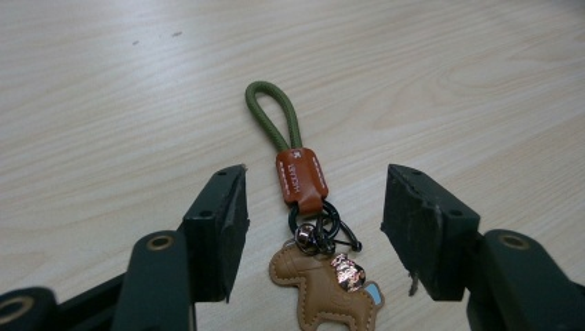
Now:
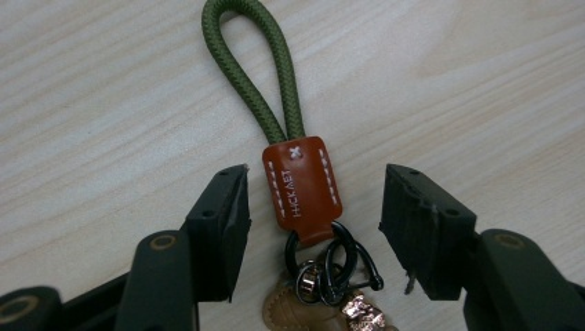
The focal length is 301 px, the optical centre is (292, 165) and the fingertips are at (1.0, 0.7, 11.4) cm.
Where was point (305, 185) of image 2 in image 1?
[303, 173]
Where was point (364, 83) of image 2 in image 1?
[340, 130]
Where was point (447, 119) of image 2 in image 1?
[395, 151]
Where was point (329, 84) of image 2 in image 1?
[318, 131]
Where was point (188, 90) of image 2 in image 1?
[228, 130]
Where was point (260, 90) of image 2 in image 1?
[275, 126]
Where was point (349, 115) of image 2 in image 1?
[331, 145]
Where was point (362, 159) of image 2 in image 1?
[341, 170]
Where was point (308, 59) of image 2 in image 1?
[306, 117]
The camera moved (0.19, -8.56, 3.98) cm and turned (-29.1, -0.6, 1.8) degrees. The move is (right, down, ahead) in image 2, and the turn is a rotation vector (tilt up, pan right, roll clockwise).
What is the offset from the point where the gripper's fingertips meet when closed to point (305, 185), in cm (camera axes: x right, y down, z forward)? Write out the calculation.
Match in image 1: (303, 173)
Lens distortion: small
Corrected for the turn = (303, 173) rotated by (29.1, 0.6, -1.8) degrees = (305, 7)
Disparity in y = 7 - 185 = -178 px
Pixels from centre = 7 - 165 = -158 px
Depth = (focal length · move down - pixels from centre · move ahead) / disparity = (301 · (-8.56) - (-158) · 3.98) / (-178) = (-2576.56 - (-628.84)) / (-178) = -1947.72 / (-178) = 10.9 cm
Right of the camera = (x - centre x) · depth / focal length = (305 - 292) · 10.9 / 301 = 0.5 cm
Down from the camera = (y - centre y) · depth / focal length = (185 - 165) · 10.9 / 301 = 0.7 cm
From the fingertips = (right, down, depth) - fingertips = (0.5, 0.7, 10.9) - (1.0, 0.7, 11.4) = (-0.5, 0.0, -0.5) cm
Between the fingers? yes
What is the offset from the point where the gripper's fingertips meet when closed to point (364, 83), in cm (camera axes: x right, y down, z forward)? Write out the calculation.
Match in image 1: (340, 130)
Lens distortion: small
Corrected for the turn = (340, 130) rotated by (29.1, 0.6, -1.8) degrees = (350, -54)
Disparity in y = -54 - 83 = -137 px
Pixels from centre = -54 - 165 = -219 px
Depth = (focal length · move down - pixels from centre · move ahead) / disparity = (301 · (-8.56) - (-219) · 3.98) / (-137) = (-2576.56 - (-871.62)) / (-137) = -1704.94 / (-137) = 12.4 cm
Right of the camera = (x - centre x) · depth / focal length = (364 - 292) · 12.4 / 301 = 3.0 cm
Down from the camera = (y - centre y) · depth / focal length = (83 - 165) · 12.4 / 301 = -3.4 cm
From the fingertips = (right, down, depth) - fingertips = (3.0, -3.4, 12.4) - (1.0, 0.7, 11.4) = (2.0, -4.1, 1.0) cm
Between the fingers? no
